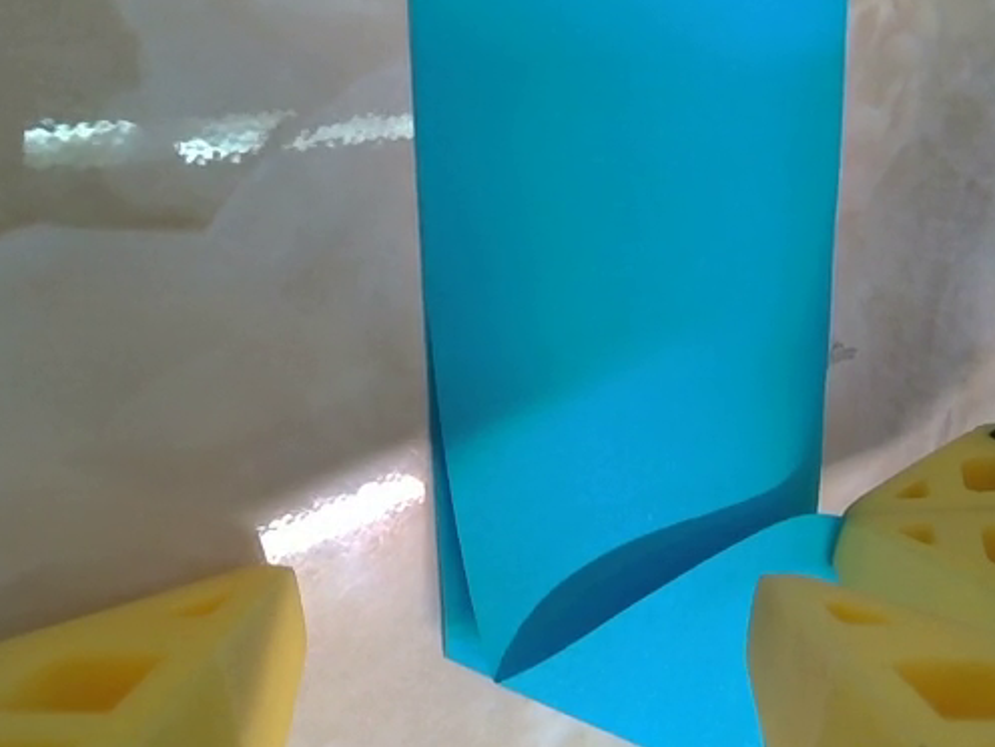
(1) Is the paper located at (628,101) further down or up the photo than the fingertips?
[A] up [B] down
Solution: A
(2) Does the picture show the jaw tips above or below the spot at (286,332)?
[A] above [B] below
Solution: B
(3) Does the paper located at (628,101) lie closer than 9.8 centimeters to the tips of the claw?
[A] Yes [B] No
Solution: A
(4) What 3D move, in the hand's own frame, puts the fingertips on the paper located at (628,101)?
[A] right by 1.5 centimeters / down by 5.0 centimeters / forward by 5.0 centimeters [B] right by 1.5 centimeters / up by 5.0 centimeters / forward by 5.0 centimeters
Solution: B
